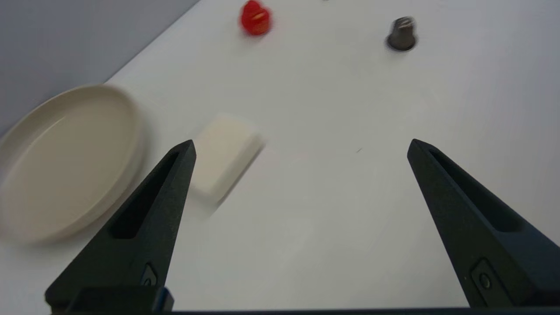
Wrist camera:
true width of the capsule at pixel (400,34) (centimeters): 3
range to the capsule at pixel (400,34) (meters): 0.32
